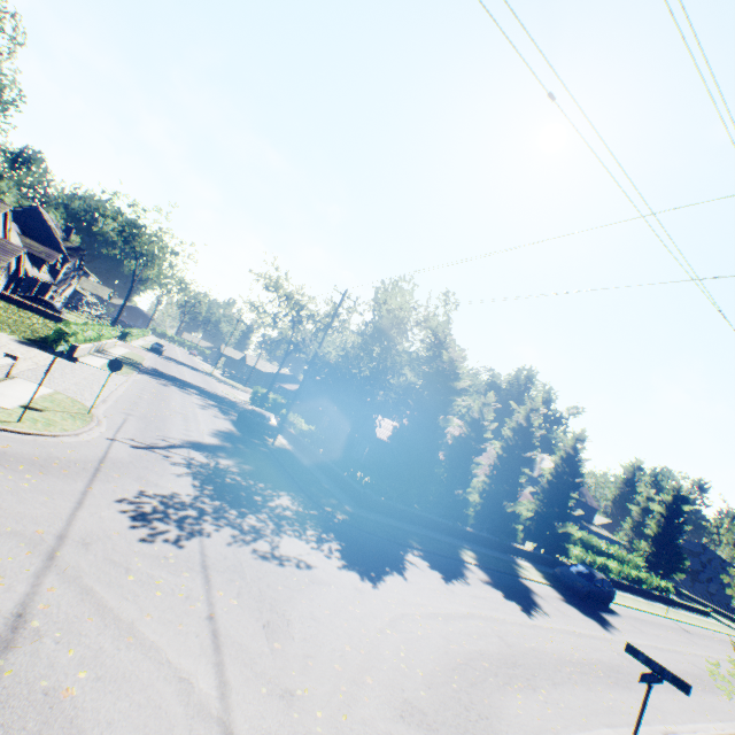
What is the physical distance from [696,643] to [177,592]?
3366 centimetres

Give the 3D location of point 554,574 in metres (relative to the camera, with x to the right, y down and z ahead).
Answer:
(11.35, 12.61, 22.36)

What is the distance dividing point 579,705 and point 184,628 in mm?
10047

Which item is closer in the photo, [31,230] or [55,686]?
[55,686]

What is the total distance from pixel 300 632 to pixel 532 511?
87.9 feet

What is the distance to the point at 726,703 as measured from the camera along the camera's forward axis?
14.9 m

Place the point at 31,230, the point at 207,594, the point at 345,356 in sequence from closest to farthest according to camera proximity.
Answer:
the point at 207,594 < the point at 345,356 < the point at 31,230

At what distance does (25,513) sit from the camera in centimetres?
699

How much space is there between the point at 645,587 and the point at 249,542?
43085 mm

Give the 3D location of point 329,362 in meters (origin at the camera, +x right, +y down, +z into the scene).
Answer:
(-2.72, -0.36, 25.95)

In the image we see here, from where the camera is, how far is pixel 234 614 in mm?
6867

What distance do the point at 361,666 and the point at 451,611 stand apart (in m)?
5.58

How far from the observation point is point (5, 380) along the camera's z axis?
1352cm

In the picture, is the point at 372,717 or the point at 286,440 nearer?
the point at 372,717

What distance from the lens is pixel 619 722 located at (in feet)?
31.0

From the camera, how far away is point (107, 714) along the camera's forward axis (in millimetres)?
4234

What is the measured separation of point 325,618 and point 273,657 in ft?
6.56

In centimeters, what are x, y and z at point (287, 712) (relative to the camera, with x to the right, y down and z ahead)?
(-116, 501, 533)

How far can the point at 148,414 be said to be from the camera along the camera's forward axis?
18500 millimetres

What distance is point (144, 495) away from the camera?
9836mm

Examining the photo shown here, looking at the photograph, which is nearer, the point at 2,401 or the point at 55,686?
the point at 55,686

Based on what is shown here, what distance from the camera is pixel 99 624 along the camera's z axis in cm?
536

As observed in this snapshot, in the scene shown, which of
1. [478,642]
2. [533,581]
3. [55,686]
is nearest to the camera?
[55,686]
